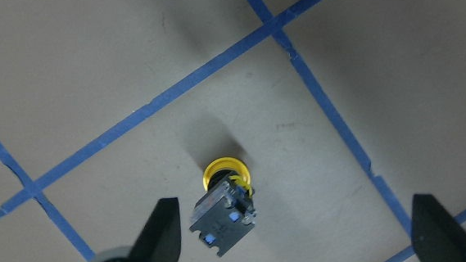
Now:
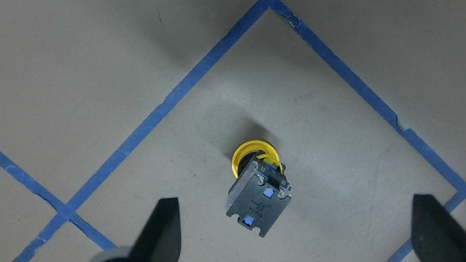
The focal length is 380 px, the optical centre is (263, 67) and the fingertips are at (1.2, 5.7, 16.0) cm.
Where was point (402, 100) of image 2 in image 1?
[378, 148]
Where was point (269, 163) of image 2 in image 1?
[239, 185]
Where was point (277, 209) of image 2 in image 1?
[238, 233]
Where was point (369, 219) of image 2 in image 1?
[324, 253]
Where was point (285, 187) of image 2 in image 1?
[251, 212]
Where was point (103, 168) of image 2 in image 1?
[78, 154]
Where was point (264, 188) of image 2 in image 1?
[230, 212]
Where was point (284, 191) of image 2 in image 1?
[249, 217]
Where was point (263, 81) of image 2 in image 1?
[250, 103]
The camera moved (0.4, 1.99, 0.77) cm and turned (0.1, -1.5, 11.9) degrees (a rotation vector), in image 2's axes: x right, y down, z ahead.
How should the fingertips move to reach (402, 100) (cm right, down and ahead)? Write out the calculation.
Match in image 1: (378, 148)
Lens distortion: small
Corrected for the turn = (378, 148) rotated by (-0.1, 1.5, -11.9) degrees = (403, 123)
Shift in y = 123 − 100 = 23 px
Pixels from centre = 123 − 67 = 56 px
Depth = (focal length × move down − pixels from centre × move ahead) ÷ shift = (380 × 1.99 − 56 × 0.77) ÷ 23 = (756.2 − 43.12) ÷ 23 = 713.08 ÷ 23 = 31.0 cm
Right of the camera = (x − centre x) × depth ÷ focal length = (402 − 263) × 31.0 ÷ 380 = 11.3 cm
Down from the camera = (y − centre y) × depth ÷ focal length = (100 − 67) × 31.0 ÷ 380 = 2.7 cm
From the fingertips = (right, down, depth) − fingertips = (11.3, 2.7, 31.0) − (1.2, 5.7, 16.0) = (10.1, -3.0, 15.0) cm
Would the fingertips close on that exact spot? no
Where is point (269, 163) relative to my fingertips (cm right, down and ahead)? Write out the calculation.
Match in image 1: (239, 185)
Lens distortion: small
Corrected for the turn = (239, 185) rotated by (-0.1, 1.5, -11.9) degrees = (274, 187)
Shift in y = 187 − 163 = 24 px
Pixels from centre = 187 − 67 = 120 px
Depth = (focal length × move down − pixels from centre × move ahead) ÷ shift = (380 × 1.99 − 120 × 0.77) ÷ 24 = (756.2 − 92.4) ÷ 24 = 663.8 ÷ 24 = 27.7 cm
Right of the camera = (x − centre x) × depth ÷ focal length = (269 − 263) × 27.7 ÷ 380 = 0.4 cm
Down from the camera = (y − centre y) × depth ÷ focal length = (163 − 67) × 27.7 ÷ 380 = 7.0 cm
From the fingertips = (right, down, depth) − fingertips = (0.4, 7.0, 27.7) − (1.2, 5.7, 16.0) = (-0.8, 1.3, 11.7) cm
Would the fingertips close on that exact spot? no
